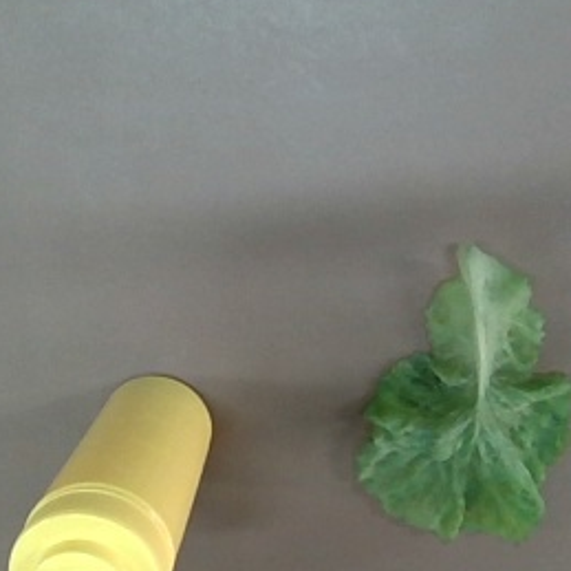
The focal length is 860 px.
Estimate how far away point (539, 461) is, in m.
0.487
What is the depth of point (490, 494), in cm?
48.5
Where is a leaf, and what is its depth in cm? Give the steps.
Position in the image: (468, 417)
Edge pixels: (414, 526), (540, 316)
Apparent span = sqrt((540 - 414)^2 + (526 - 316)^2) = 245 px
Physical span: about 14.0 cm
Distance = focal length * physical span / apparent span = 860 * 14.0 / 245 = 49.1 cm
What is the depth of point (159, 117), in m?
0.433
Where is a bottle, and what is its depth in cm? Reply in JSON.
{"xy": [115, 505], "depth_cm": 34.3}
